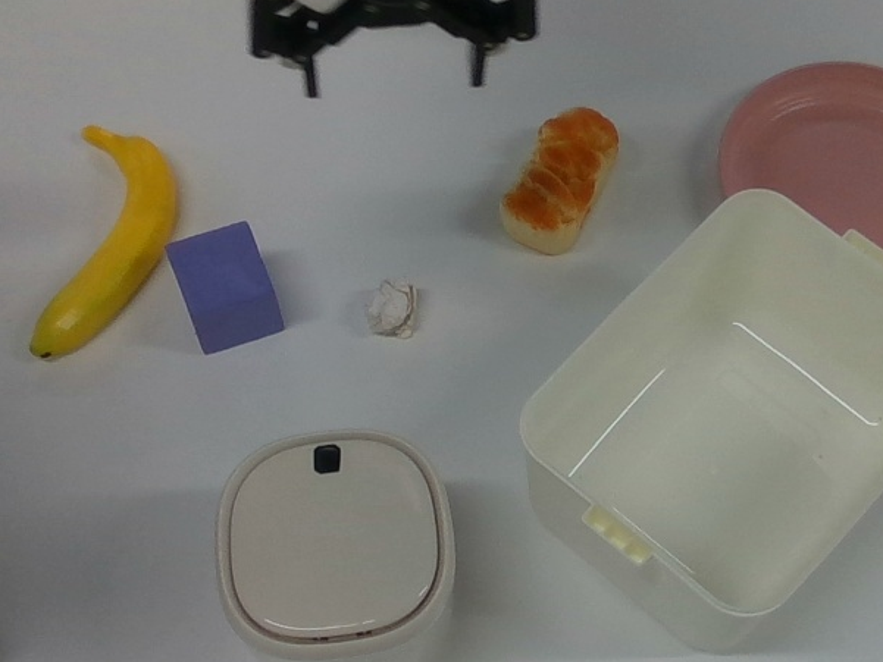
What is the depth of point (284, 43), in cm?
68.9
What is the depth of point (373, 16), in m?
0.657
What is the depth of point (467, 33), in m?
0.684
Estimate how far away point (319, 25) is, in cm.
67.3
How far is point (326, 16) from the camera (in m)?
0.678
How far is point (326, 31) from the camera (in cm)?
66.7
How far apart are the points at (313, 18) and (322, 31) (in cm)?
1.3
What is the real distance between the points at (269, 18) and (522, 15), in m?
0.130
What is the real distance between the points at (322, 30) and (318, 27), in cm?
0.5
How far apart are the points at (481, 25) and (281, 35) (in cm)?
10.5
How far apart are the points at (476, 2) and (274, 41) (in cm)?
11.0
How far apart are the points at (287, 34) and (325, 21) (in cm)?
2.5
